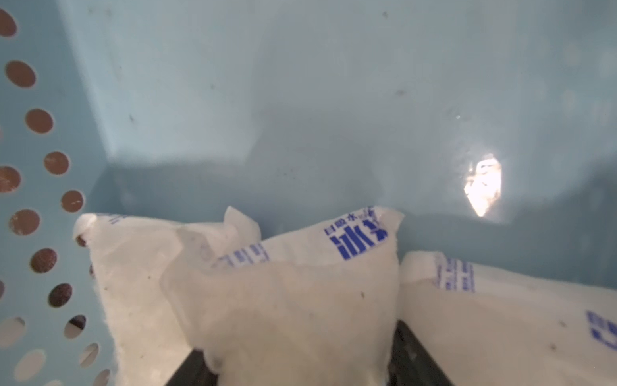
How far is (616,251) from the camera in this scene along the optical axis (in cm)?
9.2

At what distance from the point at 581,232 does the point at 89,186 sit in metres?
0.190

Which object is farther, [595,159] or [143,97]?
[143,97]

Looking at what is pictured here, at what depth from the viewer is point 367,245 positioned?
85mm

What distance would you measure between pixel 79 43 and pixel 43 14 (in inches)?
0.47

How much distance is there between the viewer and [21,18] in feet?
0.298

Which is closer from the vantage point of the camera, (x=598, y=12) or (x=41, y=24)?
(x=598, y=12)

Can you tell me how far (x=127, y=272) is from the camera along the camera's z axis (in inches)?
3.95

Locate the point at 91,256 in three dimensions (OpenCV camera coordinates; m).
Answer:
(-0.085, 0.023, 0.105)

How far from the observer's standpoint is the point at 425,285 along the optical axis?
0.310 feet

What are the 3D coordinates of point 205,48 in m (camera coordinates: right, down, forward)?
(-0.038, -0.049, 0.095)

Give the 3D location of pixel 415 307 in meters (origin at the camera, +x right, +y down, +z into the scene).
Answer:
(0.036, 0.036, 0.093)

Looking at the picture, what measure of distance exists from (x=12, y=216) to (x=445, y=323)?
152mm

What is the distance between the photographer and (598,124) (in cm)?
7.9

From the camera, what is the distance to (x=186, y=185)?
119 millimetres

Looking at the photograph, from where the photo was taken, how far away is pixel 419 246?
10.7cm

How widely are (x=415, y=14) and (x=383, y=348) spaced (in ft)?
0.304

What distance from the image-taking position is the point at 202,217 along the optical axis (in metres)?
0.124

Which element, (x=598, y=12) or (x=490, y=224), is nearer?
(x=598, y=12)

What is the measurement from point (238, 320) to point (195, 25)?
9.2 centimetres

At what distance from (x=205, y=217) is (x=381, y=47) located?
0.097 m
